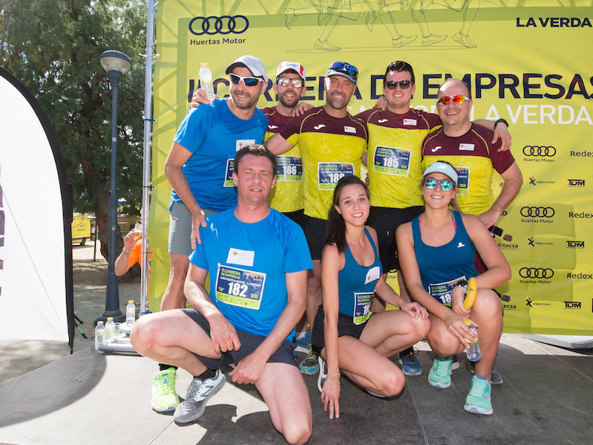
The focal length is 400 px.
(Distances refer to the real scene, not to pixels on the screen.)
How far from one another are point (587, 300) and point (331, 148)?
290cm

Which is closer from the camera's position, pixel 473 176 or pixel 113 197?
pixel 473 176

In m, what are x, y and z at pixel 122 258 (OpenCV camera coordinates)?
(-1.80, 0.38, 4.13)

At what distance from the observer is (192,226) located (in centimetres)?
245

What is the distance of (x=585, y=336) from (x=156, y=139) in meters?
4.82

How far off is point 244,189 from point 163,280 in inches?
93.1

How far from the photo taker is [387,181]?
2918 mm

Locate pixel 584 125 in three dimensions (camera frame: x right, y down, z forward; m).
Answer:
(2.72, -0.91, 3.78)

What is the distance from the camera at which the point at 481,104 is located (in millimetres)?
3896

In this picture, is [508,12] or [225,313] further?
[508,12]

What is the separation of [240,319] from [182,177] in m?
0.99

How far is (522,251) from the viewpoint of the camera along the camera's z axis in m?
3.84

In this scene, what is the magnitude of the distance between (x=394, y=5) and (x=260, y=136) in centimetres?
231

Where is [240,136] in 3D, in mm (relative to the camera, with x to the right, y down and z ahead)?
(-373, -577, 2677)

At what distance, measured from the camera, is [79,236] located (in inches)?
717

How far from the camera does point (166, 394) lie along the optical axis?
7.77 ft

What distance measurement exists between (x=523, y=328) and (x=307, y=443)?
2745mm

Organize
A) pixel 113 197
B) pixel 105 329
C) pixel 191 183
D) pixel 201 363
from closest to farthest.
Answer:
pixel 201 363, pixel 191 183, pixel 105 329, pixel 113 197

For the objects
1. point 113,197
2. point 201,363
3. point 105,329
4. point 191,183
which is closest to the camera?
point 201,363

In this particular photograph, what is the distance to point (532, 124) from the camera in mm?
3823

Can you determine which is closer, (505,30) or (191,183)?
(191,183)

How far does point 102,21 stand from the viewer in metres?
9.12

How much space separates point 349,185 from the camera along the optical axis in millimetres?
2370
